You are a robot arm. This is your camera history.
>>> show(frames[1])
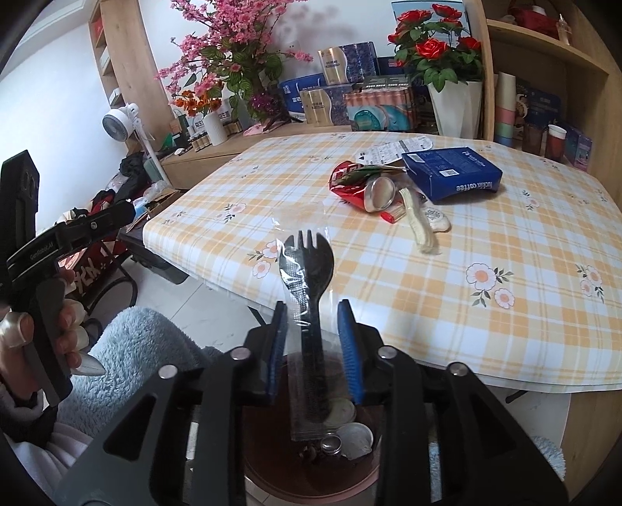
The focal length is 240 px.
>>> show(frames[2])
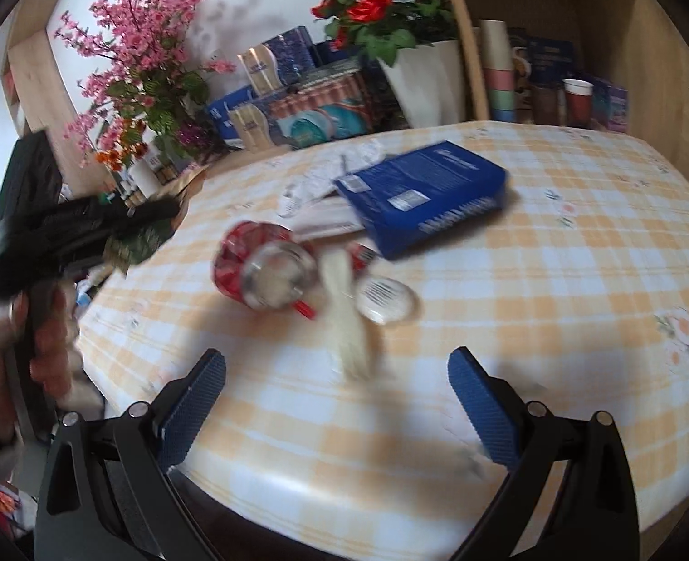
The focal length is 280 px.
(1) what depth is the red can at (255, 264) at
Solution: 210 mm
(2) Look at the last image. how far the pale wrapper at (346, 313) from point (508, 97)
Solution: 521 mm
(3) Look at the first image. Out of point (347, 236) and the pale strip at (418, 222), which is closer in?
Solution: the pale strip at (418, 222)
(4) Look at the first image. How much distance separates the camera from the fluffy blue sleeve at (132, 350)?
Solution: 235 mm
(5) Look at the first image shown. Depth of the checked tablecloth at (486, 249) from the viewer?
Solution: 243 mm
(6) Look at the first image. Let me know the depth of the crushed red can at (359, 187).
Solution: 315 mm
